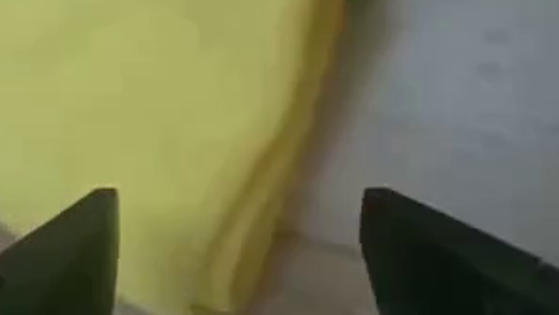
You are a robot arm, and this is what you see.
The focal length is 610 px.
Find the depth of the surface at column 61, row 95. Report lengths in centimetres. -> 14.4 cm or so.
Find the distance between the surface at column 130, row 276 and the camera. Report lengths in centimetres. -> Somewhere near 13.1 cm.
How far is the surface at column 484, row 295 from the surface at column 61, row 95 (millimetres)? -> Just about 107 mm.
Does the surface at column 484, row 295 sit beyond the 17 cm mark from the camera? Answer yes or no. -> no
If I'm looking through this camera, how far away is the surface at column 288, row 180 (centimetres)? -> It's 13.1 cm away.
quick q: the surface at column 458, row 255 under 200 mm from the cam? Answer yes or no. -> yes
